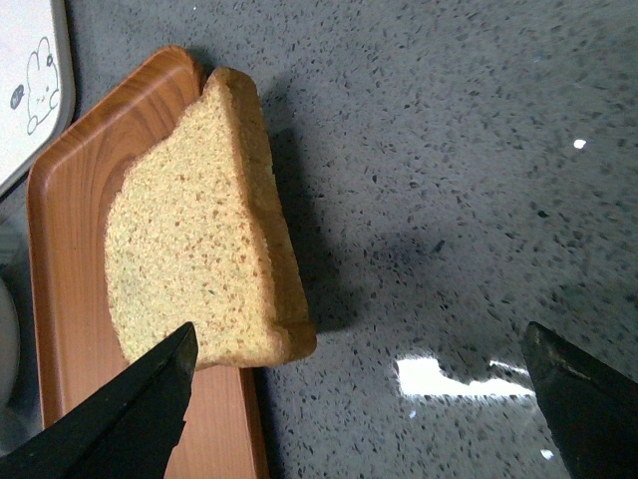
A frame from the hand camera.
### Between the point at (212, 339) and the point at (435, 254), how far is it in cm?
around 9.0 cm

### I need to know which of the point at (406, 205) and the point at (78, 52) is farther from the camera.
the point at (78, 52)

### As seen in the photo, which lies farther from the camera: the point at (268, 82) or the point at (8, 390)?
the point at (8, 390)

### The point at (54, 26) is further than the point at (435, 254) by how much in cm?
around 15.9 cm

### Need depth of the point at (212, 339) from the camera. Answer in cm.
around 15.5 cm

### In the actual world, the point at (78, 52) is how far from the point at (406, 205) in cm?
around 30.2 cm

### How far from the point at (54, 26) is the point at (8, 390) in cm?
around 30.6 cm

